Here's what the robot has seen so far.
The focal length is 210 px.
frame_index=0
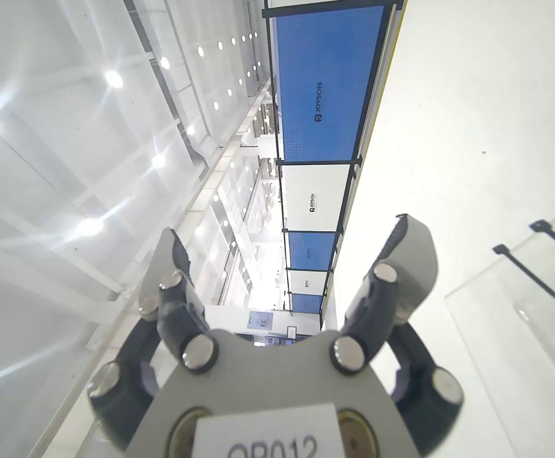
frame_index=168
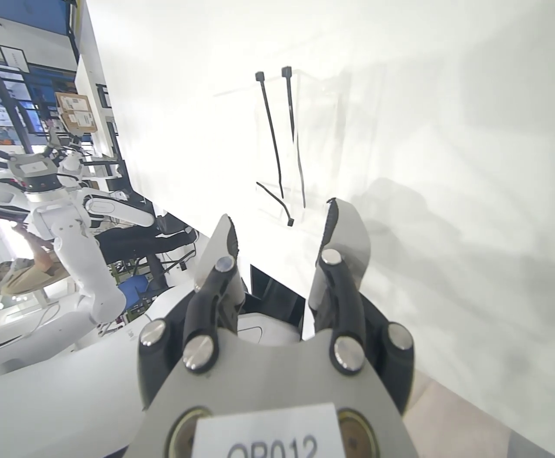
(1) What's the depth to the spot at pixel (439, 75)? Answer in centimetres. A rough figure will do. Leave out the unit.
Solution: 10
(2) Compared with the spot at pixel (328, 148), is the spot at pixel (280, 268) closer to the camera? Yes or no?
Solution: no
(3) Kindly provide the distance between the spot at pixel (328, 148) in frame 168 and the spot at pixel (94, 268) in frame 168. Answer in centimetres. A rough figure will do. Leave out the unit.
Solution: 78
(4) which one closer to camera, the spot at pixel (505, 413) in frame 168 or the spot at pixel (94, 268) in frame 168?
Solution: spot at pixel (505, 413) in frame 168
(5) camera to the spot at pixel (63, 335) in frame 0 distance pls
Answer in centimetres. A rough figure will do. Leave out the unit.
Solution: 396
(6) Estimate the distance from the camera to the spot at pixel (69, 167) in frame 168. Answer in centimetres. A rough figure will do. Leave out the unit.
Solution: 124
